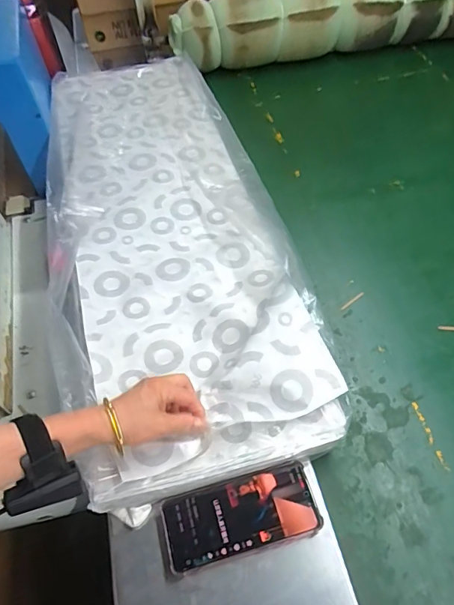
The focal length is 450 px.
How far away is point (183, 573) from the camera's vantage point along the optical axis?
0.448 m

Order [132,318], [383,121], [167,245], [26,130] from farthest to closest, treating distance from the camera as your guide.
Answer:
1. [383,121]
2. [26,130]
3. [167,245]
4. [132,318]

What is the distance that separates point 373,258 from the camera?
74.5 cm

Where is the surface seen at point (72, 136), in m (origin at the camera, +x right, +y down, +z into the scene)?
(-0.285, -0.302, 0.887)

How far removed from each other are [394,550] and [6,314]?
672 millimetres

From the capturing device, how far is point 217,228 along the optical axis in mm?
716

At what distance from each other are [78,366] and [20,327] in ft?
0.878

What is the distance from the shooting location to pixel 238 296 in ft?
2.021

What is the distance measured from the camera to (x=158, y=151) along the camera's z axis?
2.729 ft

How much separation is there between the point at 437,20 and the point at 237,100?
21.70 inches

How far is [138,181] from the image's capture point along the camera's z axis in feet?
2.565

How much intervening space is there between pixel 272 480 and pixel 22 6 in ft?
3.373

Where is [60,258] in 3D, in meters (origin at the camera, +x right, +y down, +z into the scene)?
(-0.230, -0.059, 0.649)

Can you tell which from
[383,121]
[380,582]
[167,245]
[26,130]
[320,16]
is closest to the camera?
[380,582]

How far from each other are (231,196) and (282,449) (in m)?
0.391

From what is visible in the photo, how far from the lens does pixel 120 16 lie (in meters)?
1.161

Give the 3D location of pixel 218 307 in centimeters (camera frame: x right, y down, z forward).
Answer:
(-1.1, 0.9, 60.3)

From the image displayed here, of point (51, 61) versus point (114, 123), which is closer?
point (114, 123)

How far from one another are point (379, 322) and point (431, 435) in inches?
7.13

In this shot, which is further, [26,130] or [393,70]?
[393,70]

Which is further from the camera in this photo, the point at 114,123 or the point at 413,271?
the point at 114,123

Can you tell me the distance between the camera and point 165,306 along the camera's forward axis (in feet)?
2.029

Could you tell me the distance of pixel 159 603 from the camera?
42.7cm
